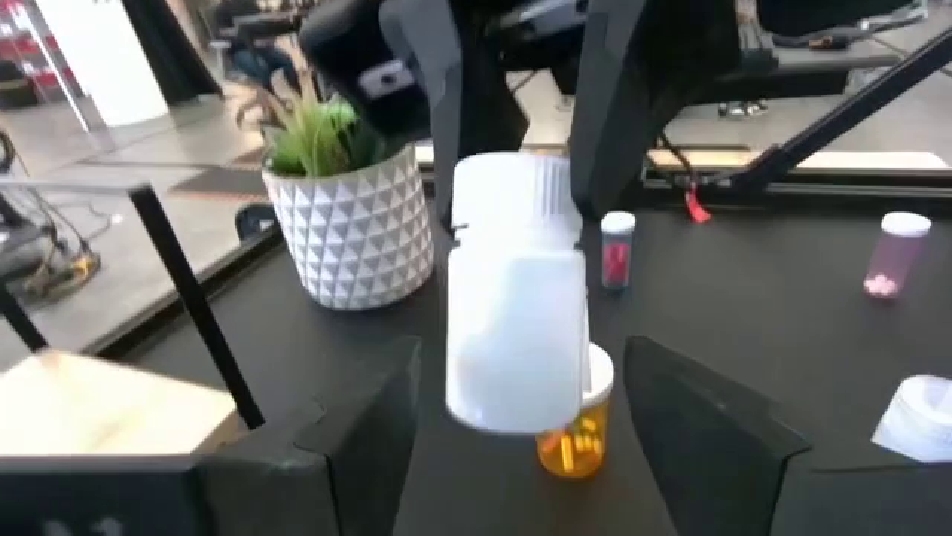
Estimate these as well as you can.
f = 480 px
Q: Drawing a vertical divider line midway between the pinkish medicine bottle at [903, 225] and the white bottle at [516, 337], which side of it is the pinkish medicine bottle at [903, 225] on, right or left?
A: Right
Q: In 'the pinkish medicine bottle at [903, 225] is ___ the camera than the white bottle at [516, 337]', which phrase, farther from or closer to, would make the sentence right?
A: Farther from
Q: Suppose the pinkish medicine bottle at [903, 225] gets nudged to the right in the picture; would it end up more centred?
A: No
